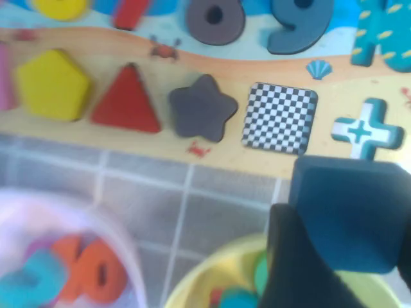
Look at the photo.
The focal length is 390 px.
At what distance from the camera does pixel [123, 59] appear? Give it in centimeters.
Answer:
20.3cm
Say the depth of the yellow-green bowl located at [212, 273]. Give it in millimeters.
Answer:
221mm
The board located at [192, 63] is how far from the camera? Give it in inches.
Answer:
7.9in
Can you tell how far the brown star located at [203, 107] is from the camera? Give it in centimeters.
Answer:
20.0cm
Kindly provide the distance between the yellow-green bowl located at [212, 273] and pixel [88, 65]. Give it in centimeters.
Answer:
13.3cm
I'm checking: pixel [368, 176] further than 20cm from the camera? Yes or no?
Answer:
No
